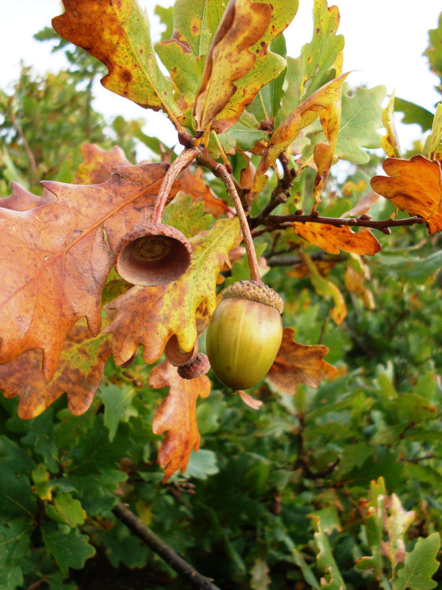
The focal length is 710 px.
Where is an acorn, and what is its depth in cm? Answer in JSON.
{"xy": [245, 334], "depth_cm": 17.2}
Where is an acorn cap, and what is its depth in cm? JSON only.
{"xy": [152, 255], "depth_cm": 16.2}
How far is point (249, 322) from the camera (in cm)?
17.3
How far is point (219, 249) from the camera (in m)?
0.201
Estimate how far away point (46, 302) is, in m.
0.165
